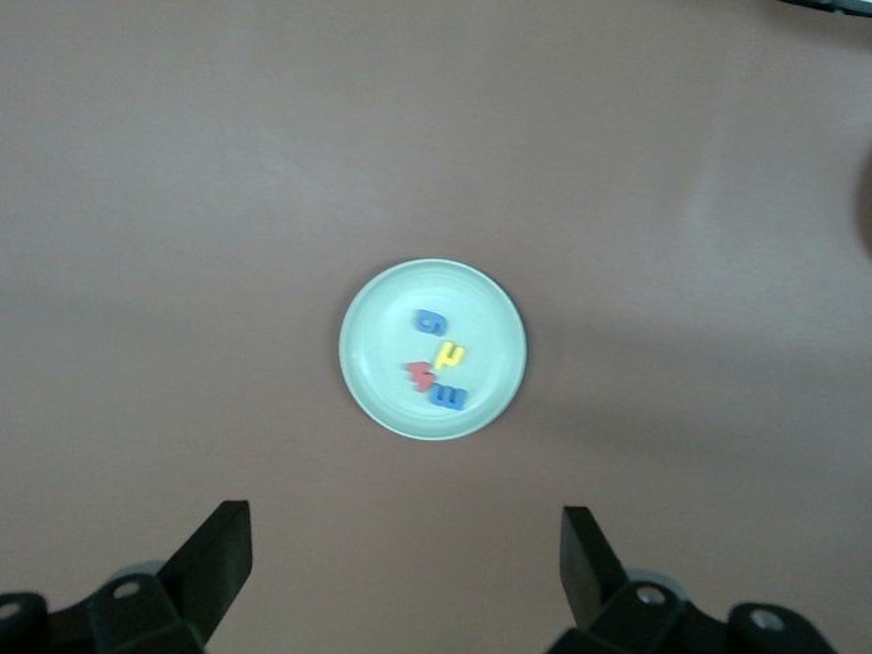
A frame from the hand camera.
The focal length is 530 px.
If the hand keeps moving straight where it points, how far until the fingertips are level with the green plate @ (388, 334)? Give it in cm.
42.9
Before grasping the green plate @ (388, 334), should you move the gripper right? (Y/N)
N
